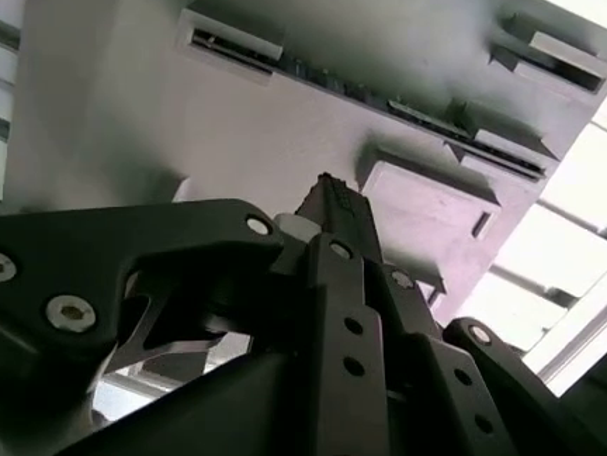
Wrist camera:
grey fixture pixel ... x=128, y=97
